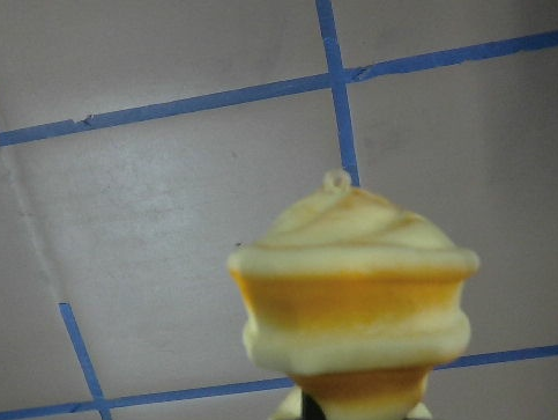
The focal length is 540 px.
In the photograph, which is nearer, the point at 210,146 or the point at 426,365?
the point at 426,365

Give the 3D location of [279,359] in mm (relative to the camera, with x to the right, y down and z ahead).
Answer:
(0, 32, 115)

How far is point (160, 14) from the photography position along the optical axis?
14.18 inches

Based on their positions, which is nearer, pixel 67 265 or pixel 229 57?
pixel 229 57

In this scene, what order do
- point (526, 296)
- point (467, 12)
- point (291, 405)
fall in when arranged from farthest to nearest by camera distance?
point (526, 296), point (467, 12), point (291, 405)

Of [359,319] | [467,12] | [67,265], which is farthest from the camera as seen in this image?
[67,265]

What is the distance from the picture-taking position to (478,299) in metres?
0.409

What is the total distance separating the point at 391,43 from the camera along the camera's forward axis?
13.82 inches

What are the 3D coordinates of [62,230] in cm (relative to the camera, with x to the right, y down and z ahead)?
(-16.6, 1.6, 42.3)

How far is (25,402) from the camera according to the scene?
0.486 m

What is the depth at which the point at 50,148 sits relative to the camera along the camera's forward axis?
40.0 cm

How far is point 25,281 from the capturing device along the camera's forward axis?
44.2 centimetres

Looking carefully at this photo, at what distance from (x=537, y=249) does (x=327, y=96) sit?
193 millimetres

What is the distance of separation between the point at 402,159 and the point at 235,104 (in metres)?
0.124

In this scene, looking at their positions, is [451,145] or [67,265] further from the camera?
[67,265]

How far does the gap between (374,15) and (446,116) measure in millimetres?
83

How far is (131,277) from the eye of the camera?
43.1cm

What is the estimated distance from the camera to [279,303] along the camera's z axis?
0.113 m

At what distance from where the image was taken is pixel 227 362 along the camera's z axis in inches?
17.76

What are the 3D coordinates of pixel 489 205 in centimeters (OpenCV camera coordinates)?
(15.2, -0.3, 38.2)

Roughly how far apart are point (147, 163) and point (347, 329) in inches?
12.26

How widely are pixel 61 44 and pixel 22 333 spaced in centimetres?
24.2

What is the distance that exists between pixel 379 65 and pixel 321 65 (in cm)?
3.9
